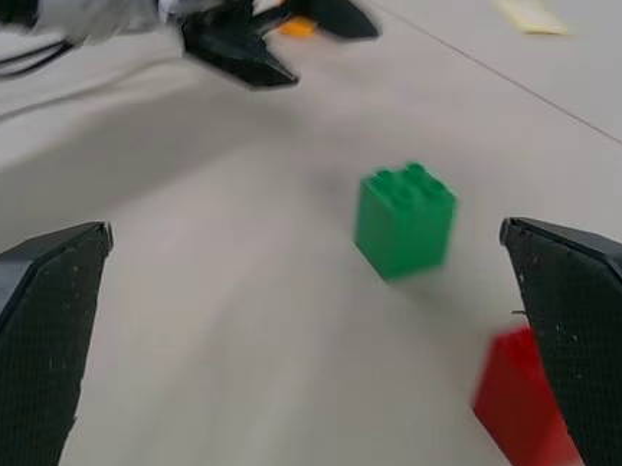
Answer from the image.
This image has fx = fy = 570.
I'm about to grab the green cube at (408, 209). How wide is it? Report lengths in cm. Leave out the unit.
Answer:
4.1
